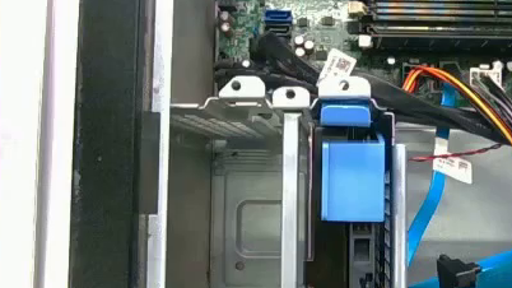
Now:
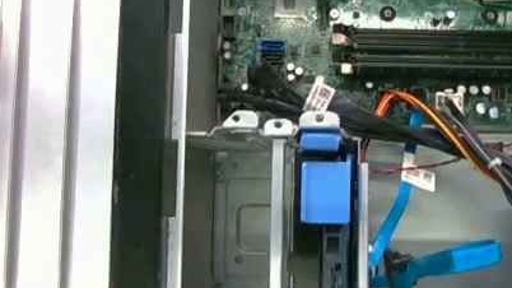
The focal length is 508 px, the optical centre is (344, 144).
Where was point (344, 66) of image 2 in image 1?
[362, 39]
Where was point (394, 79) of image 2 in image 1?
[419, 54]
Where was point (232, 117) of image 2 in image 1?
[231, 85]
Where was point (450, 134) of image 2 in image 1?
[491, 115]
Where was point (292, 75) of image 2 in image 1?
[301, 50]
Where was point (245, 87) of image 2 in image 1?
[246, 63]
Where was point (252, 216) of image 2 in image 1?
[256, 213]
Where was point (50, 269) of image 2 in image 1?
[22, 277]
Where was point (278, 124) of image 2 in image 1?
[290, 93]
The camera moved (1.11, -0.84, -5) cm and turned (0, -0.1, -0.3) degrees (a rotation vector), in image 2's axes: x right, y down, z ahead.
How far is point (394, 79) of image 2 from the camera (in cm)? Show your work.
Same point in image 1: (419, 54)
Lens distortion: small
With the camera's turn undone = (419, 54) rotated by (0, 0.1, 0.3) degrees = (420, 54)
Parallax in x = 420 − 394 = 26 px
Pixels from centre = 420 − 344 = 76 px
Depth = (focal length × move right − pixels from centre × move ahead) ÷ parallax = (508 × 1.11 − 76 × (-5)) ÷ 26 = (563.88 − (-380)) ÷ 26 = 943.88 ÷ 26 = 36.3 cm
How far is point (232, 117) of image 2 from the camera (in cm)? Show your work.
Same point in image 1: (231, 85)
Lens distortion: small
With the camera's turn undone = (231, 85) rotated by (0, 0.1, 0.3) degrees = (232, 84)
Parallax in y = 84 − 117 = -33 px
Pixels from centre = 84 − 144 = -60 px
Depth = (focal length × move down − pixels from centre × move ahead) ÷ parallax = (508 × (-0.84) − (-60) × (-5)) ÷ (-33) = (-426.72 − 300) ÷ (-33) = -726.72 ÷ (-33) = 22.0 cm
